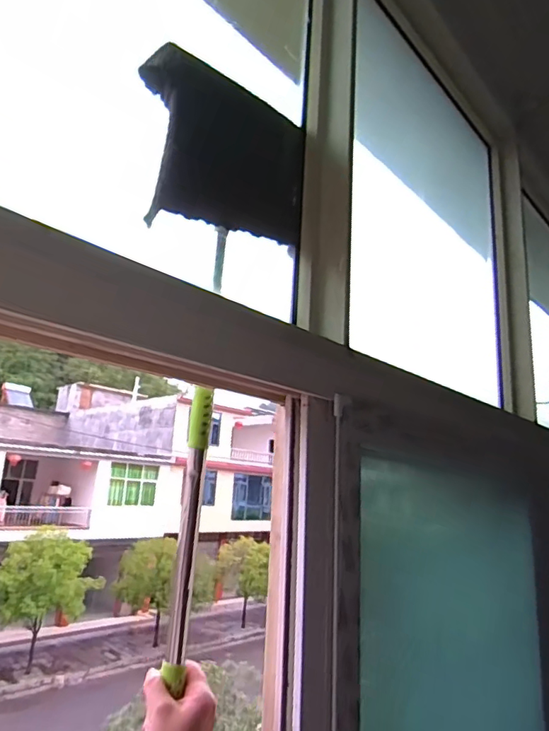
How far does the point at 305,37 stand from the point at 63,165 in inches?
16.92

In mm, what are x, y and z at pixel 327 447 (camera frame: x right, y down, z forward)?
(59, 91, 562)

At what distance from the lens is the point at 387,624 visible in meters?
1.138

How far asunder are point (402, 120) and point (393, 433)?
753 millimetres

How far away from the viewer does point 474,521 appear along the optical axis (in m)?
1.078

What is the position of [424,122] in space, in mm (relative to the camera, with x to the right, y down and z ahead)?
(352, -569, 1179)

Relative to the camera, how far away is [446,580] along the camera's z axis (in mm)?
1081

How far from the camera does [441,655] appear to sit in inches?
40.71

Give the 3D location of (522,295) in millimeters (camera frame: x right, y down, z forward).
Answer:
(545, -155, 1106)

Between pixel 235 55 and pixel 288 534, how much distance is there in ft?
1.931

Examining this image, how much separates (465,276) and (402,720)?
97.6cm

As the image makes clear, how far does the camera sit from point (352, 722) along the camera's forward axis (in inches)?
20.32

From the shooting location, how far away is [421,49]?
1.109 m

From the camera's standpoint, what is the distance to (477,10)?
1.124 meters

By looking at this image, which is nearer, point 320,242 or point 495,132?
point 320,242

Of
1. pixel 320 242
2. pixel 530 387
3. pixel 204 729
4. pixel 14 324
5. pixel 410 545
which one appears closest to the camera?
pixel 14 324

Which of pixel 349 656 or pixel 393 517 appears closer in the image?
pixel 349 656

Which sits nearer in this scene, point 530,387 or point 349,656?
point 349,656

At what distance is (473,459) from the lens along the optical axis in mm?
1117

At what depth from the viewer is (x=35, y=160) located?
1.603ft

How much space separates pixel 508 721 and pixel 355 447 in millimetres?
714

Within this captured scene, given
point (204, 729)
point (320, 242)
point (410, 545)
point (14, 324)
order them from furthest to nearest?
point (410, 545) → point (320, 242) → point (204, 729) → point (14, 324)

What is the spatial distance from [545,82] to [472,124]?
0.169 metres
